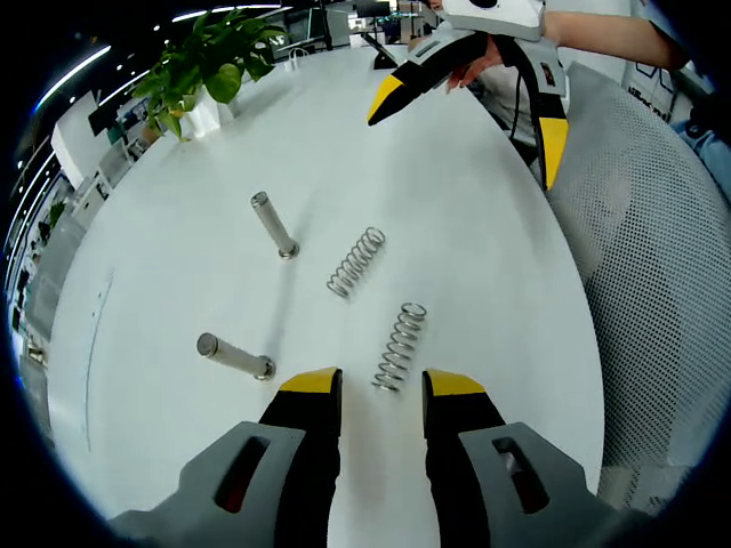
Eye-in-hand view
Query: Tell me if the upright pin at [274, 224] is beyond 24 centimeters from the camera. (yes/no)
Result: No
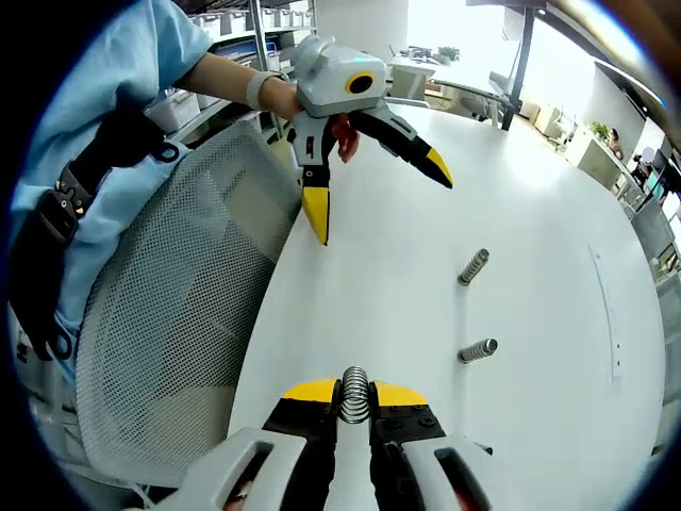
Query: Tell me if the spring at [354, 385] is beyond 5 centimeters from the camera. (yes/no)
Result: Yes
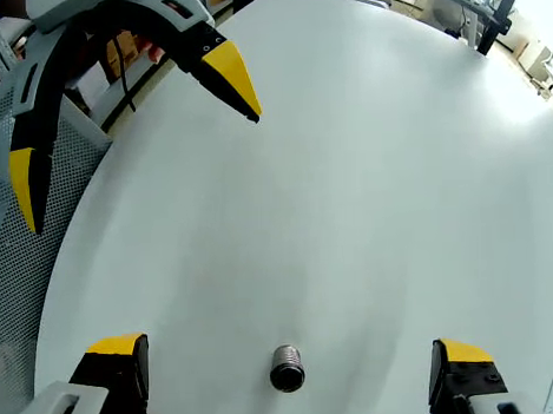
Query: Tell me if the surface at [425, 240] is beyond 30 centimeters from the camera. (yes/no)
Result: No
